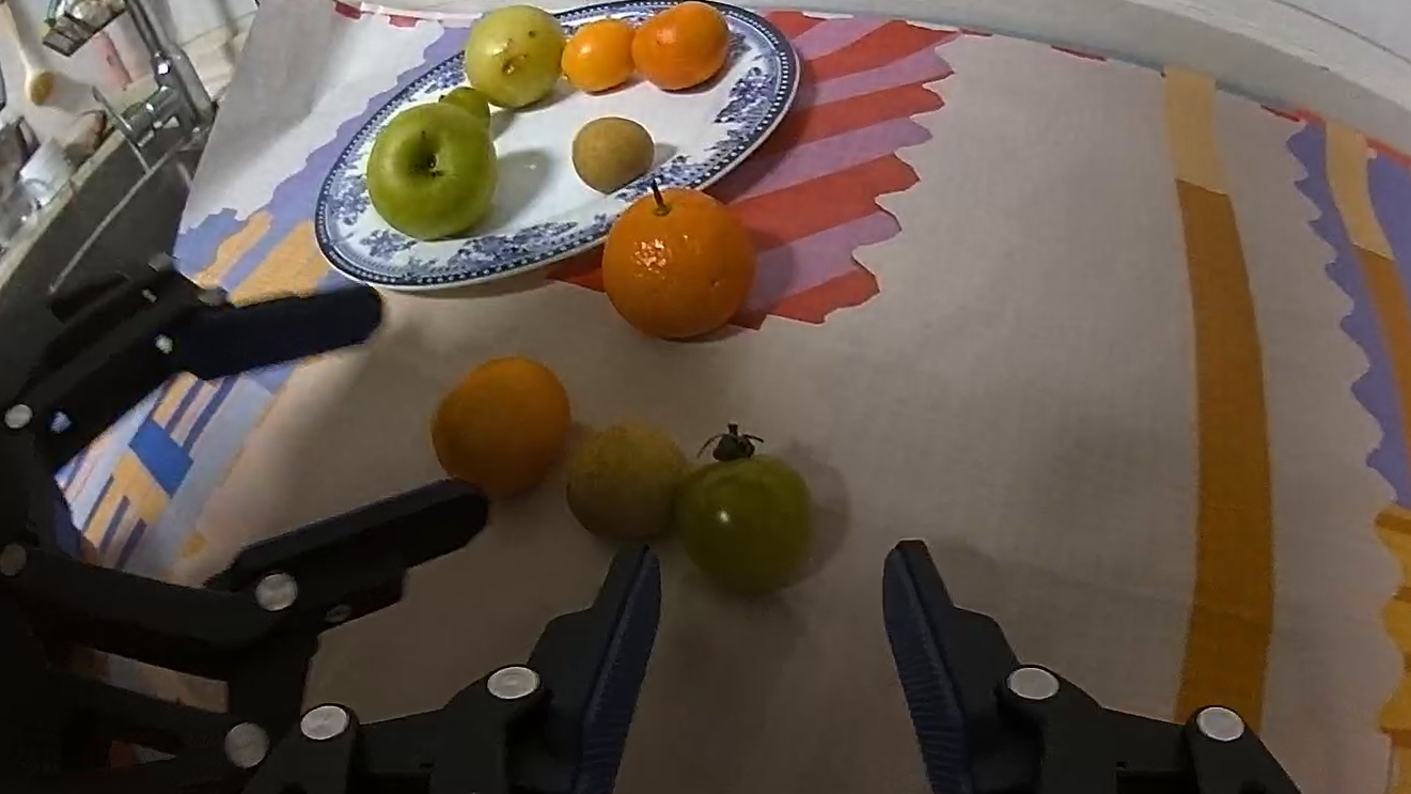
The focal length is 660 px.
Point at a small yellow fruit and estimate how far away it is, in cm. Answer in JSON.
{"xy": [628, 472], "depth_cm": 13.3}
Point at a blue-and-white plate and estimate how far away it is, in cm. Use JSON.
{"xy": [545, 216], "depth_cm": 21.8}
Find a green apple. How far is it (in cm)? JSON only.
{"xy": [432, 158], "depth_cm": 19.1}
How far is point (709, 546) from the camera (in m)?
0.124
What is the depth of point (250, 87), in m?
0.302
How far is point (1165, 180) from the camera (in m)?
0.207
